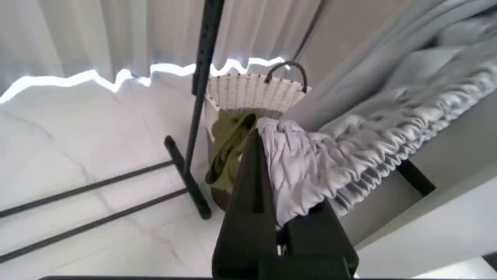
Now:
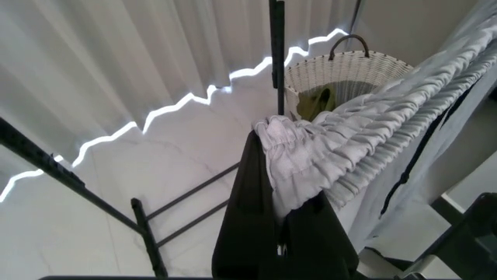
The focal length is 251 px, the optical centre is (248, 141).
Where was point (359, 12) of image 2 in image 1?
[303, 48]
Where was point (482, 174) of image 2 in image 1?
[382, 243]
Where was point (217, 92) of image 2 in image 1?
[130, 80]
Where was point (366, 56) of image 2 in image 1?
[304, 91]
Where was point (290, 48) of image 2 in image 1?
[229, 60]
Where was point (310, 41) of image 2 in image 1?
[250, 60]
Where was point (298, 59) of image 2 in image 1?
[233, 72]
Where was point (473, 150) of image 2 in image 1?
[371, 209]
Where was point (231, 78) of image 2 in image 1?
[153, 70]
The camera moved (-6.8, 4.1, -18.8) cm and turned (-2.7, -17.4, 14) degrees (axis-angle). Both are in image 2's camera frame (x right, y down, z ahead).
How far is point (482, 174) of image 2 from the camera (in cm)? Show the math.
Same point in image 1: (382, 243)
Lens distortion: small
With the camera's turn undone = (382, 243) rotated by (2.7, 17.4, -14) degrees = (527, 200)
Disparity in x = 527 − 482 = 45 px
Pixels from centre = 527 − 248 = 279 px
Depth = (focal length × move right − pixels from centre × move ahead) / disparity = (251 × (-6.8) − 279 × (-18.8)) / 45 = (-1706.8 − (-5245.2)) / 45 = 3538.4 / 45 = 78.6 cm
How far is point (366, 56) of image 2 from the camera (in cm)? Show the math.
Same point in image 1: (304, 91)
Lens distortion: small
With the camera's turn undone = (304, 91) rotated by (2.7, 17.4, -14) degrees = (375, 48)
Disparity in x = 375 − 366 = 9 px, too small to triangulate
Estimated depth ≈ 94.8 cm
